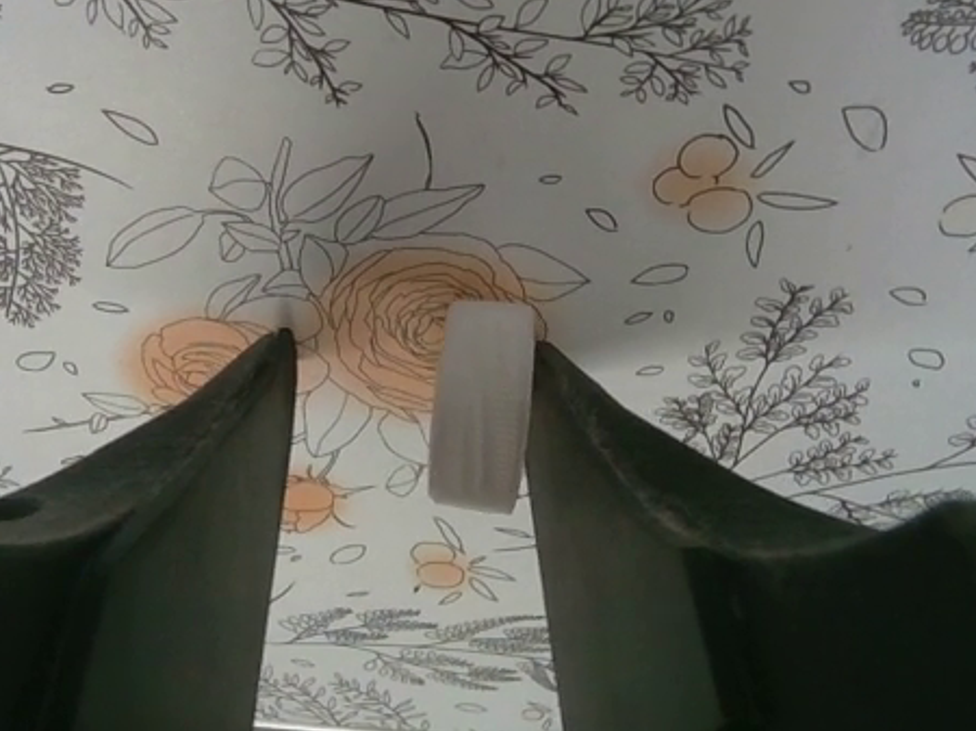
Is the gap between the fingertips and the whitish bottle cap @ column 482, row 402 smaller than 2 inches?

yes

